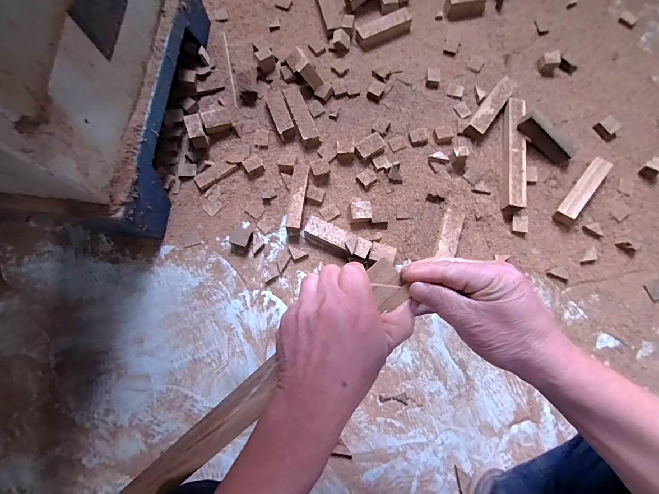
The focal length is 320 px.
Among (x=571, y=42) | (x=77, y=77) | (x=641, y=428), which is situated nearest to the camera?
(x=641, y=428)

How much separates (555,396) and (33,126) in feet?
1.87

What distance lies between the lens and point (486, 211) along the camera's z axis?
65.7 cm

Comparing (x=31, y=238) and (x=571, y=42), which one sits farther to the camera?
(x=571, y=42)

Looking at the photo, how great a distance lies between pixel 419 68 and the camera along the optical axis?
2.462ft

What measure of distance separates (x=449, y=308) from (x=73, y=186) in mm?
493

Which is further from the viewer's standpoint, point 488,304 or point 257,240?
point 257,240

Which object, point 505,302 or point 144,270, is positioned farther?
point 144,270

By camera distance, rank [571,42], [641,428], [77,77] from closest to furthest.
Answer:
1. [641,428]
2. [77,77]
3. [571,42]

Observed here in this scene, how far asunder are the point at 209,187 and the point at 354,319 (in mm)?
525

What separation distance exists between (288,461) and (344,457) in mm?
415

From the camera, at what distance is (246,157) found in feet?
2.19

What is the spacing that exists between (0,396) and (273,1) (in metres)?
0.99

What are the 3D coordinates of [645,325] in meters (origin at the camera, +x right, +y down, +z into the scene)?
(0.624, 0.155, 0.626)

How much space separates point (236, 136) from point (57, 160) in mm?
351

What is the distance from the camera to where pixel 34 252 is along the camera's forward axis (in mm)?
618

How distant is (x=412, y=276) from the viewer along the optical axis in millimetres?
257

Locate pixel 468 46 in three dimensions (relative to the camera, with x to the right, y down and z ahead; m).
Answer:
(0.338, -0.487, 0.770)

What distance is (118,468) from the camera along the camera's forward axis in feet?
1.79

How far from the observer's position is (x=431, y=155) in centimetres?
68.1

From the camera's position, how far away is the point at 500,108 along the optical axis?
0.70 meters

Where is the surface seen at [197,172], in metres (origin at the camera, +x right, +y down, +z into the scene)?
(-0.273, -0.155, 0.657)

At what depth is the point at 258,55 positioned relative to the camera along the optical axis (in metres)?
0.69
